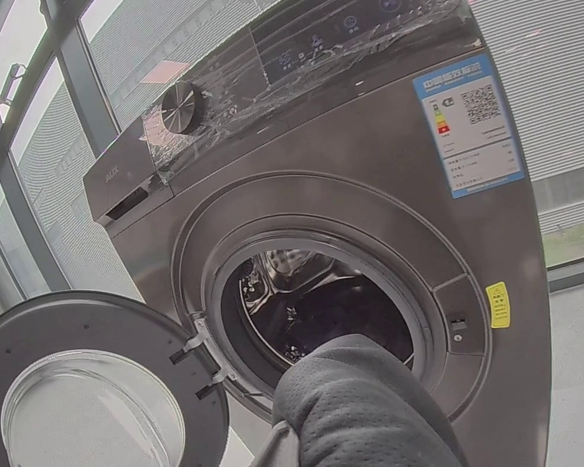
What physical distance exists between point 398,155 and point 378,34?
0.105 metres

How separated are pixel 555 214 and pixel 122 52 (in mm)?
1956

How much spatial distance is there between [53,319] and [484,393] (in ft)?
1.932

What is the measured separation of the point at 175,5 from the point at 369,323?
1434mm

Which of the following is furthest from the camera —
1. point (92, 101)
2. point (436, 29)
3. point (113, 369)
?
point (92, 101)

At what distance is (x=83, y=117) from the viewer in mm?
1309

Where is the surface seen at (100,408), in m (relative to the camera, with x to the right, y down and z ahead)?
(-0.281, 0.246, 0.358)

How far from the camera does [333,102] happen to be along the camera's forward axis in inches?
10.59

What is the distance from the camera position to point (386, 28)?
0.718ft

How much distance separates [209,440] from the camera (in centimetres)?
45.1

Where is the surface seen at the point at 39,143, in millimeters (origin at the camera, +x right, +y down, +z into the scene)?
(-1731, -652, 1738)

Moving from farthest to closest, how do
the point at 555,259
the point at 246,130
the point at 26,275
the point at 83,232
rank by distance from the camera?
the point at 26,275, the point at 83,232, the point at 555,259, the point at 246,130

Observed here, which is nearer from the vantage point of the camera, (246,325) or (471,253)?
(471,253)

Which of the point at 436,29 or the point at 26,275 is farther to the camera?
the point at 26,275

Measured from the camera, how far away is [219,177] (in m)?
0.350

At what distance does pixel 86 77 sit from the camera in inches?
52.45

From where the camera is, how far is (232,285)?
0.446 meters

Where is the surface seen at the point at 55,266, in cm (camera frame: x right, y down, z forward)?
(-196.5, 24.0, 217.7)

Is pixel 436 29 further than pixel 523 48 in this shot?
No

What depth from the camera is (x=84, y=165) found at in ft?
5.044

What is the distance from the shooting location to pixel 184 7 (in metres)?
1.100

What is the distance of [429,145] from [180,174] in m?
0.284

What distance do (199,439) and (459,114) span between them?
0.581m
